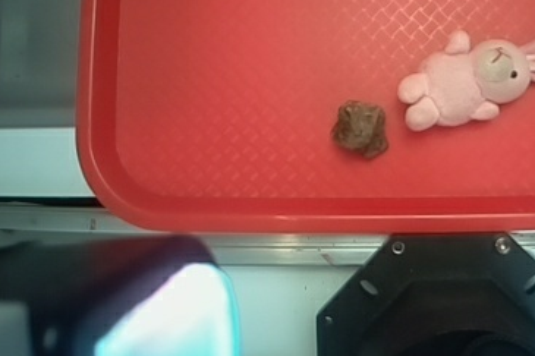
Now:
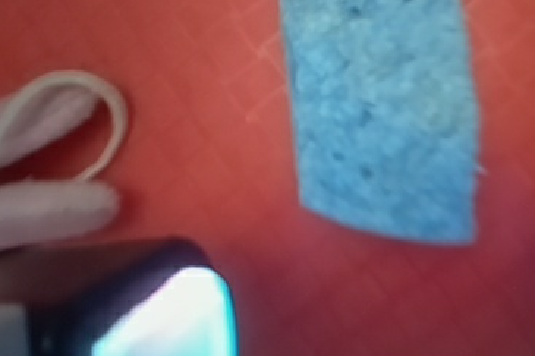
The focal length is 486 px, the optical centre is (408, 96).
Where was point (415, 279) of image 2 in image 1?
out of view
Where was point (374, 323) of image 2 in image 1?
out of view
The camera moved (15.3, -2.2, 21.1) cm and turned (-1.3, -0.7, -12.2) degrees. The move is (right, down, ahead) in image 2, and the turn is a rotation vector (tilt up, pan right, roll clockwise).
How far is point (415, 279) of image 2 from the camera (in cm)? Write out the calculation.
Match in image 1: out of view, so can't triangulate
Depth by eye: about 8.2 cm
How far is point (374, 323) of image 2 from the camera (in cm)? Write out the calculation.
Match in image 1: out of view, so can't triangulate
Depth by eye: about 8.1 cm
